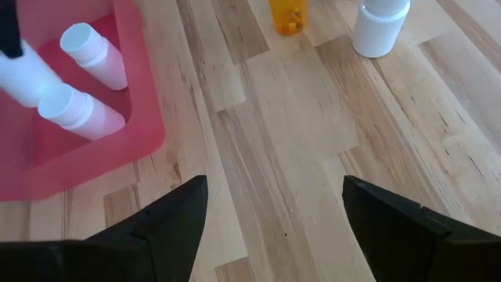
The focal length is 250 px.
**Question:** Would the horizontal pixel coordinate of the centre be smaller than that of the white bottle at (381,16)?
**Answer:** yes

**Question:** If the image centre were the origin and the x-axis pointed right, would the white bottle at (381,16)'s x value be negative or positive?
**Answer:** positive

